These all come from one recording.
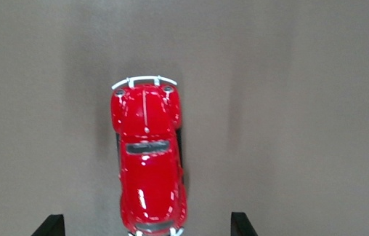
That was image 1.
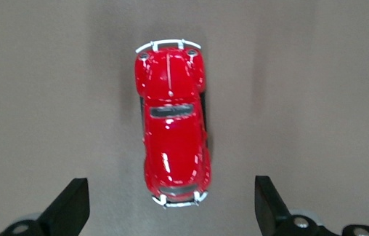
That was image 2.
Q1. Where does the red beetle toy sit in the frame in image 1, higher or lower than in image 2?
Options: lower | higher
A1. lower

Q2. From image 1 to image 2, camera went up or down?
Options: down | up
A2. down

